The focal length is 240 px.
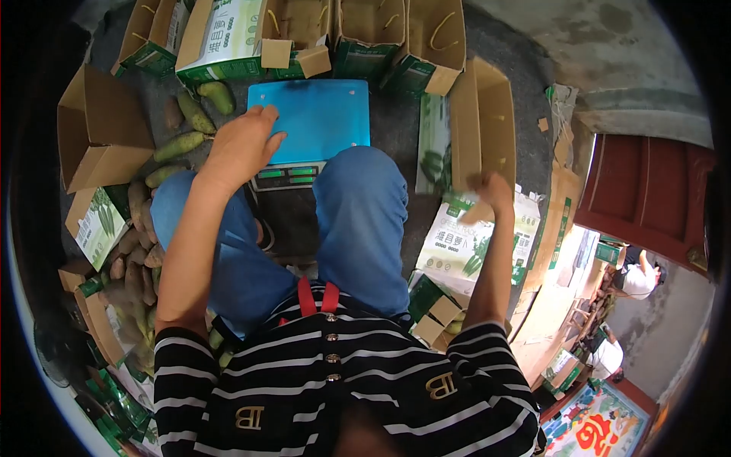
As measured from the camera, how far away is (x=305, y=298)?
373 mm

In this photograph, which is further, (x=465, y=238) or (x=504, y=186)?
(x=465, y=238)

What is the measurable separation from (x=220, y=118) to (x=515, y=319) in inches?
66.70

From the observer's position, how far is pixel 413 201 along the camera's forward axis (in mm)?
771

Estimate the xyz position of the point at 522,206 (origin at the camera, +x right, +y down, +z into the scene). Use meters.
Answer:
(0.721, -0.080, 0.887)

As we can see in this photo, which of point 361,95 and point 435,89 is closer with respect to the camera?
point 435,89

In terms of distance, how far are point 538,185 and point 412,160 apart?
70.9 cm

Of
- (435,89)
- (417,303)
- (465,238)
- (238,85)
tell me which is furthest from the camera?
(465,238)

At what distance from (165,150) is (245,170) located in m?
0.573

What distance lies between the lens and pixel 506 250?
36.9 centimetres

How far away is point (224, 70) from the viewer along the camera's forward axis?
46.7 cm

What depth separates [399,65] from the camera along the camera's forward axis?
0.479 m

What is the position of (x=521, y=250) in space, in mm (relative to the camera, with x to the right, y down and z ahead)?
(765, 132, 950)

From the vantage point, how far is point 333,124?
0.574m

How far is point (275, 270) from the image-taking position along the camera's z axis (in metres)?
0.410

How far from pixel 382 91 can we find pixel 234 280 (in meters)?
0.649

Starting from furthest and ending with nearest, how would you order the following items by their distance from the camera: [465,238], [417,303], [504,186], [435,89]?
[465,238]
[417,303]
[435,89]
[504,186]

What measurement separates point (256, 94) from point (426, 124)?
1.624 feet

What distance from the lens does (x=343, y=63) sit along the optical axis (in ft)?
1.647

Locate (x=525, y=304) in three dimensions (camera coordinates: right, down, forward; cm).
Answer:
(94.6, 47.5, 107.6)

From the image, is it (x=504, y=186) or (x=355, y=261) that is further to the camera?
(x=504, y=186)

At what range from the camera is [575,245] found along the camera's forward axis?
3.727 ft

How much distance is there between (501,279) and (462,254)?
0.518 metres
